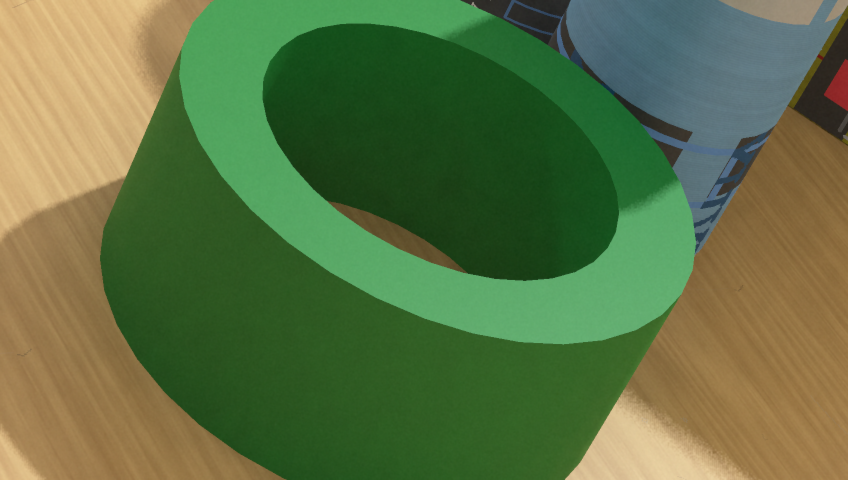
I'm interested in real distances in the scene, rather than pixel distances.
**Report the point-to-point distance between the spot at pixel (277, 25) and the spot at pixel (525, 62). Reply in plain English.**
Around 2.3 inches, point to point.

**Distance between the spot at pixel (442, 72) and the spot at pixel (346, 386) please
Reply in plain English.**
Approximately 3.7 inches.

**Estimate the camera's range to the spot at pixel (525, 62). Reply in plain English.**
Roughly 23.6 inches.

